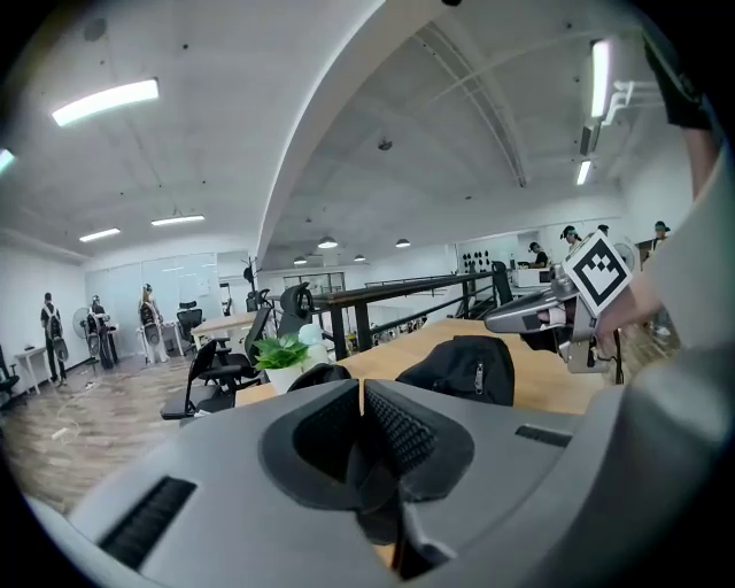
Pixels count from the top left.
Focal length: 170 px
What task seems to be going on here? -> Someone seems to be using hand-held grippers at a table with a black bag on it, but the exact task isn't clear.
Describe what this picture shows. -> A wide-angle view from a gripper shows a bright white room with a wooden table holding a black bag and a potted plant, with office chairs, railings and several people in the background.
Estimate how far the backpack located at (x=464, y=366) lies from the point at (x=451, y=141) in the physical scene. Report lengths in m. -> 4.47 metres
Along the viewing direction, how far away is the backpack located at (x=464, y=366), in m? -> 0.24 metres
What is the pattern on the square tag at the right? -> It has a black-and-white blocky marker pattern with a thick black border, set on a white square.
